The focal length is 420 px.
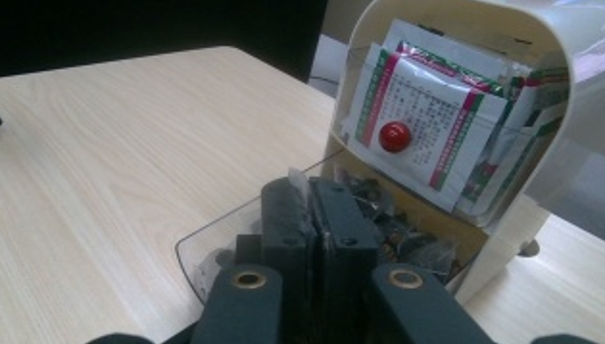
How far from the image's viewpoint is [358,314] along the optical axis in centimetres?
8.1

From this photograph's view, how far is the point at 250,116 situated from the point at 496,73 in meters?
0.338

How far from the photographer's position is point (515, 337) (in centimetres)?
31.4

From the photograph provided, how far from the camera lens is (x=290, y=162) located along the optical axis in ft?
1.481

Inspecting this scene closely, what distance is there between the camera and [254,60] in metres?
0.685

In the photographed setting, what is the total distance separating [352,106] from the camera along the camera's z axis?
0.869 feet

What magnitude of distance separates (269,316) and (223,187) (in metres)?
0.339

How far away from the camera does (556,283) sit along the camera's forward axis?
1.217 feet

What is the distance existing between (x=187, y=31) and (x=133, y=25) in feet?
0.469

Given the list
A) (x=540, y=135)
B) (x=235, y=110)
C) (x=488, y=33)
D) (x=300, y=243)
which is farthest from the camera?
(x=235, y=110)

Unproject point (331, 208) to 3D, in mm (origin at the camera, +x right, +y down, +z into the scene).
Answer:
(6, 8, 94)

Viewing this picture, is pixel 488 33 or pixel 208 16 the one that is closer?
pixel 488 33

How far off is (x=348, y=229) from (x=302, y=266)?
12 millimetres

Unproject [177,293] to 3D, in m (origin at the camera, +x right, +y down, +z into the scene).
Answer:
(-0.088, 0.085, 0.285)

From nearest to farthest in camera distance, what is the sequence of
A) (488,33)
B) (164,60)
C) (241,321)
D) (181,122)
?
(241,321), (488,33), (181,122), (164,60)

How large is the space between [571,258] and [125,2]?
91.2cm

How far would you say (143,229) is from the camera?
12.90 inches

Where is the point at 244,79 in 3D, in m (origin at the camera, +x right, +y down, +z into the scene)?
(-0.086, -0.136, 0.615)

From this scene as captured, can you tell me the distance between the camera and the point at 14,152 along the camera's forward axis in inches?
14.84

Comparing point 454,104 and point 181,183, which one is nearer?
point 454,104

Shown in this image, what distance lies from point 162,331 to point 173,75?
0.412 metres

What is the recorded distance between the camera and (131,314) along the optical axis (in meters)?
0.264
